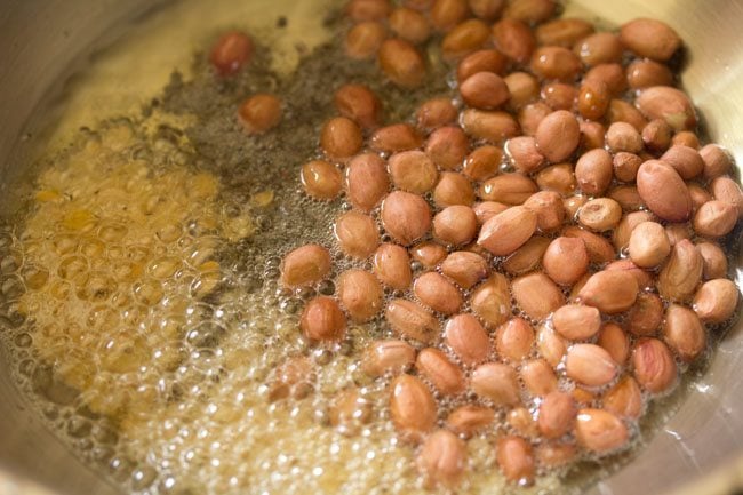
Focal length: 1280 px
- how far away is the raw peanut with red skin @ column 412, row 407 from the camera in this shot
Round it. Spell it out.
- Twenty-six centimetres
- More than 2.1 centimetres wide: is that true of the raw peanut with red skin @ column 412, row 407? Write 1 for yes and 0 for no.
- 0
